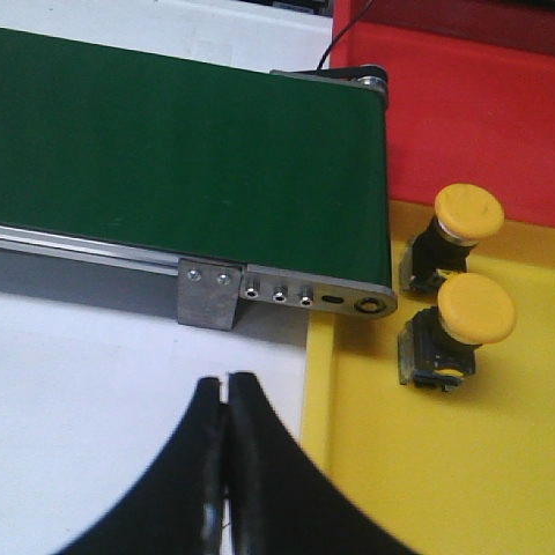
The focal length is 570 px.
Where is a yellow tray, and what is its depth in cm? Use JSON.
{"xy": [485, 467], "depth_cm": 31.2}
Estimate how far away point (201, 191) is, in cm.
31.0
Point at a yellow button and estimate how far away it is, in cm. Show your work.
Position in the image: (466, 208)
Opposite edges: (435, 212), (503, 212)
Size in pixels = 503 − 435 = 68 px
True size ≈ 3.7 cm
Depth = focal length × true size ÷ size in pixels = 570 × 3.7 ÷ 68 = 31.0 cm
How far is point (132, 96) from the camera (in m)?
0.343
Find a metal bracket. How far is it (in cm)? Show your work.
Position in the image: (207, 283)
Opposite edges: (178, 290), (237, 298)
Size in pixels = √((237 − 178)² + (298 − 290)²) = 60 px
True size ≈ 3.3 cm
Depth = focal length × true size ÷ size in pixels = 570 × 3.3 ÷ 60 = 31.4 cm
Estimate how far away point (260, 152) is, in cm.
33.0
